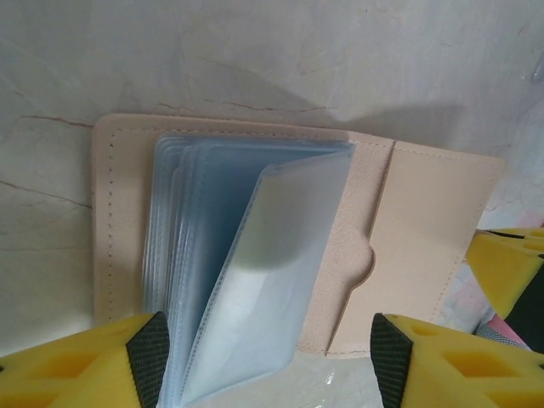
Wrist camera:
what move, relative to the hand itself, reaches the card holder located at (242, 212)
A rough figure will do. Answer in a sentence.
I'd say 1 cm to the left, 3 cm up and 2 cm forward.

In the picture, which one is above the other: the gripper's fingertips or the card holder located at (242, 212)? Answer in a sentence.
In the picture, the card holder located at (242, 212) is above the gripper's fingertips.

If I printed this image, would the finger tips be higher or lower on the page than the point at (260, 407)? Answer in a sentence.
The finger tips are higher in the image.

